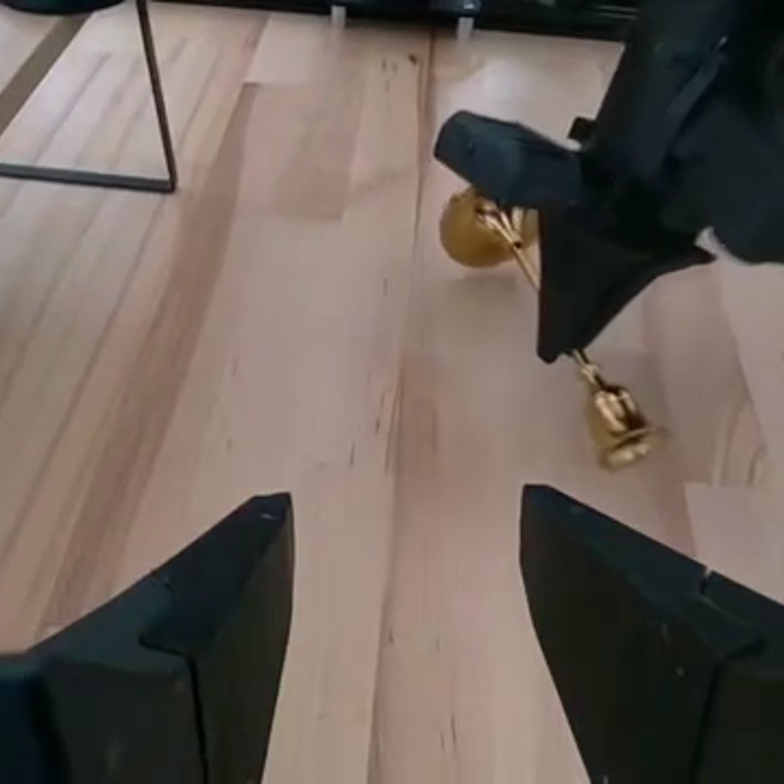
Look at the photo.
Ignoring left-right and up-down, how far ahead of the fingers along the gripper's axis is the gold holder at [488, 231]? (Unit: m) Estimated 0.291 metres.
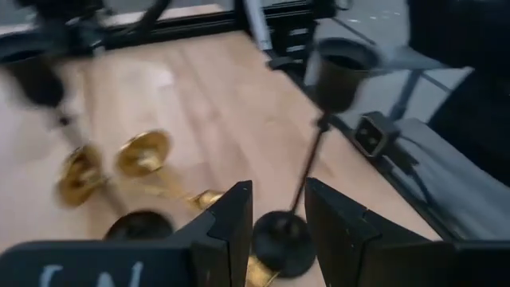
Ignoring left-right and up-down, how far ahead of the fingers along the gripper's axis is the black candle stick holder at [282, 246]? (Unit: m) Estimated 0.101 metres.
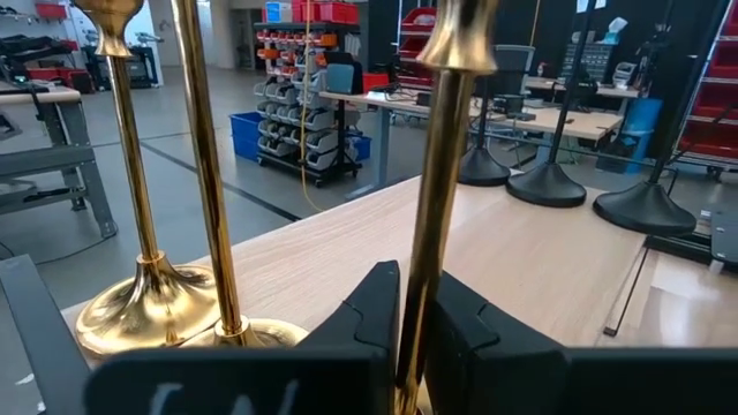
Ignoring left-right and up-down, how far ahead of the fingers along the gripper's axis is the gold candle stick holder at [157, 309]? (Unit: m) Estimated 0.034 metres.
